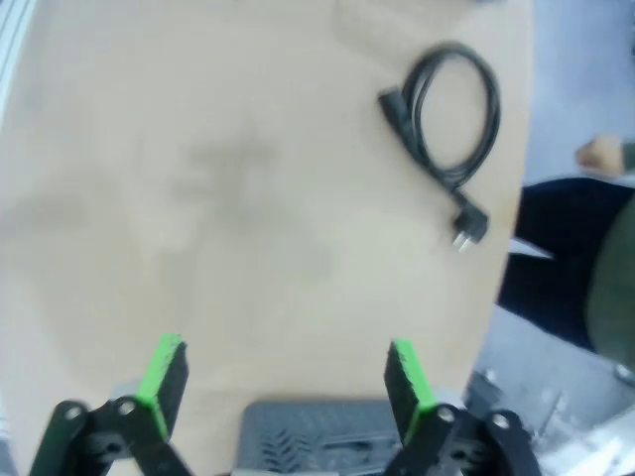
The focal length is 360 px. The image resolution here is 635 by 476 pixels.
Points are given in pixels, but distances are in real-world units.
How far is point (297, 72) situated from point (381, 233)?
0.586 feet

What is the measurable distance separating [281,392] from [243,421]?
0.052 metres

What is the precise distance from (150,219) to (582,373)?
3.181 meters

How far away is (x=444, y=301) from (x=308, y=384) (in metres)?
0.185

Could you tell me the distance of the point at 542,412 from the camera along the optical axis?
2.096 m

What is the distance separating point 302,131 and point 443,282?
0.761ft

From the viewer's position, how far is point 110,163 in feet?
0.882

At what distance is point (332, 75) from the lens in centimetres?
31.8

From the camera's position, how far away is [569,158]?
1.629 metres

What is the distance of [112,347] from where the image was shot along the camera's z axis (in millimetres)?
294

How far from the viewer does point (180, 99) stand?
0.915 feet

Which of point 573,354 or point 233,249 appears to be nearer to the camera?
point 233,249

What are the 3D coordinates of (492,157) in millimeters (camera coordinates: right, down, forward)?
(213, -109, 396)

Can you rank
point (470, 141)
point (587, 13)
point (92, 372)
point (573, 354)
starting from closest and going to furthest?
point (92, 372)
point (470, 141)
point (587, 13)
point (573, 354)

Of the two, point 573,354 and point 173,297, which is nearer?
point 173,297

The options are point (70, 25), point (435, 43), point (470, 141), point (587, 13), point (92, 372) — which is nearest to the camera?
point (70, 25)

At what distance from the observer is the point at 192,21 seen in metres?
0.267

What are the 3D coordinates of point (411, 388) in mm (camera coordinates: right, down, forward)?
(29, 44, 103)

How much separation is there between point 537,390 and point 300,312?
7.912 feet

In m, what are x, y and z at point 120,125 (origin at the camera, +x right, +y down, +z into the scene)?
(-0.170, -0.104, 0.266)

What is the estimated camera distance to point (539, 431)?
2149 mm

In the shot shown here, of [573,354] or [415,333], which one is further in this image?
[573,354]

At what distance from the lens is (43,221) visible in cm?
25.5
